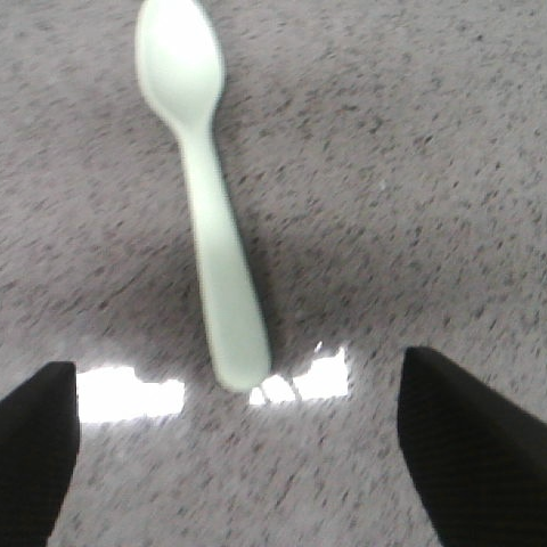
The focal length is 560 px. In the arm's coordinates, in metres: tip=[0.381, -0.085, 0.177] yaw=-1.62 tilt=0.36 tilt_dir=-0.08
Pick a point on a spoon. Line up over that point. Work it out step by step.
Spoon: pixel (179, 63)
Spot straight below the gripper: (229, 322)
Error right in the picture ~ -0.020 m
Error up in the picture ~ 0.101 m
Picture right, in the arm's axes = (cos(yaw), sin(yaw)) = (cos(-1.62), sin(-1.62)) = (-0.049, -0.999)
Picture up, in the arm's axes = (-sin(yaw), cos(yaw)) = (0.999, -0.049)
Move = error right * picture right + error up * picture up = -0.020 * (-0.049, -0.999) + 0.101 * (0.999, -0.049) = (0.102, 0.015) m
Target = tip + move = (0.381, -0.085) + (0.102, 0.015) = (0.483, -0.070) m
Distance to move = sqrt(0.102**2 + 0.015**2) = 0.103 m
Lined up already (within 0.02 m)? 0.103 >= 0.02, so no
